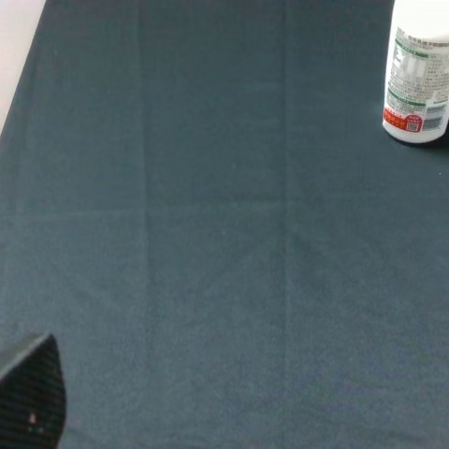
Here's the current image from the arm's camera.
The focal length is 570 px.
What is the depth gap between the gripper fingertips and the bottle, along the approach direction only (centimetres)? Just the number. 24.8
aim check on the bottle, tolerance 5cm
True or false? false
